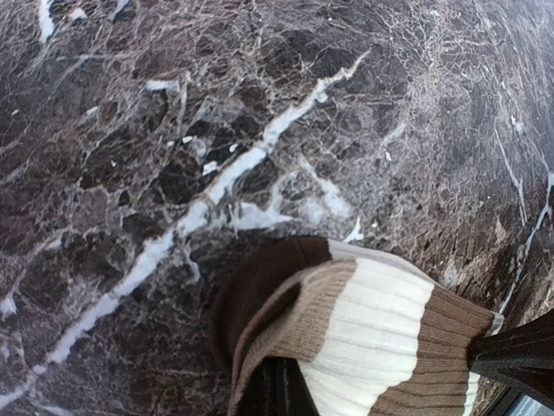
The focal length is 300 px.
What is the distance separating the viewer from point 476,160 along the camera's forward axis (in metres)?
0.131

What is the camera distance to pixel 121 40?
8.5cm

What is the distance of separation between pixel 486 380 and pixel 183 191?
21.5 centimetres

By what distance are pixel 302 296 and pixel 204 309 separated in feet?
0.106

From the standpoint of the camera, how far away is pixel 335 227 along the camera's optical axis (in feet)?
0.346

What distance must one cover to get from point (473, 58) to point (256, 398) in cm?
20.2

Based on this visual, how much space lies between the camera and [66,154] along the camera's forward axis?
80mm

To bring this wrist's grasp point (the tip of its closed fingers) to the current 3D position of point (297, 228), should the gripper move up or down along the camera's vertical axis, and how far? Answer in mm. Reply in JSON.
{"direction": "up", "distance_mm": 45}

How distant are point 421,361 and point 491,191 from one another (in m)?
0.100

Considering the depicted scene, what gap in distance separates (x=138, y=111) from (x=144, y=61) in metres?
0.019

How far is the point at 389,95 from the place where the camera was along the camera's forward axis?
4.50 inches

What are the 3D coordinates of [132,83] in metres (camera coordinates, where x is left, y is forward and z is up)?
(0.046, 0.086, 0.042)

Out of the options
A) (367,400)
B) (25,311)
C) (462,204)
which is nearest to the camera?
(25,311)

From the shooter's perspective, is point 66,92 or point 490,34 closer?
point 66,92

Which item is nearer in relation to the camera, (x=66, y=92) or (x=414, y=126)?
(x=66, y=92)

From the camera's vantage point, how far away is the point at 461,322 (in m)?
0.116

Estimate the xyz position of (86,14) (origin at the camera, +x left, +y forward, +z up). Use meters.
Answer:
(0.069, 0.080, 0.073)

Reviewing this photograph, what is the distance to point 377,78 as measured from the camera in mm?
113

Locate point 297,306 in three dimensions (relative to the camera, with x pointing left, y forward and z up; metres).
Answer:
(-0.008, 0.086, -0.029)

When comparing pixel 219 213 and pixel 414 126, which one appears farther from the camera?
pixel 414 126

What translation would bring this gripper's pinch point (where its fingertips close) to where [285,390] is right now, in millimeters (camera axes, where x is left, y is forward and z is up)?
(-2, -25, 6)

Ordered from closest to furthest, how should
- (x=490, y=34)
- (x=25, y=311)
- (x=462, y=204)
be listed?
(x=25, y=311), (x=462, y=204), (x=490, y=34)

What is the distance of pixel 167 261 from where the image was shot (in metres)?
0.089

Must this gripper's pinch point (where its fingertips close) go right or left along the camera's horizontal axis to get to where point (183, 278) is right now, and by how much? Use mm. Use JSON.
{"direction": "left", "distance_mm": 29}

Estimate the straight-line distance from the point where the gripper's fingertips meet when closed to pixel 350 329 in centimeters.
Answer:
2.8

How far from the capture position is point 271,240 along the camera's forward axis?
0.099 meters

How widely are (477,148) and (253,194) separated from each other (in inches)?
4.95
